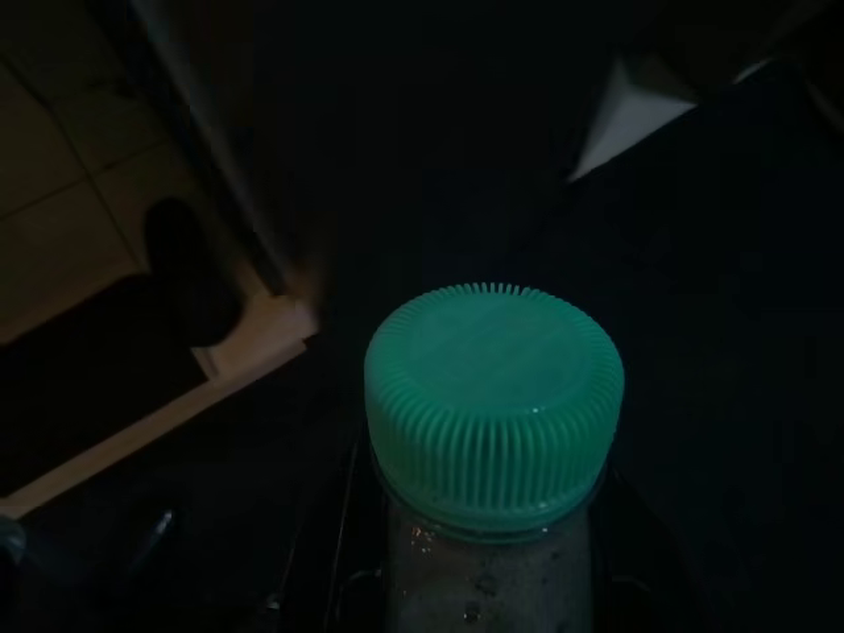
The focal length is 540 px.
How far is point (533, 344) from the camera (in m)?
0.070
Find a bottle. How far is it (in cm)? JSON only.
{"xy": [487, 580], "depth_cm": 6.7}
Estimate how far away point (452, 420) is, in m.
0.061
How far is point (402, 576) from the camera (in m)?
0.069
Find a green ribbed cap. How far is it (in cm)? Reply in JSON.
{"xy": [491, 397], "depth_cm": 6.3}
